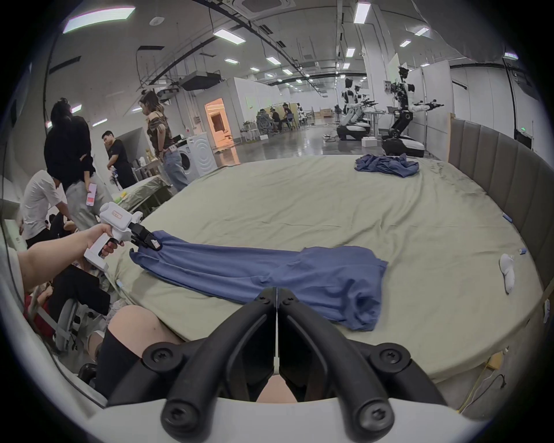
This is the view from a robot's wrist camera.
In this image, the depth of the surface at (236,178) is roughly 92.6 centimeters.
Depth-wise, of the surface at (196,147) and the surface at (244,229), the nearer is the surface at (244,229).
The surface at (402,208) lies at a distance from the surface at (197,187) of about 109.5 centimeters.
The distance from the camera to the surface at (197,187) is 98.3 centimeters.
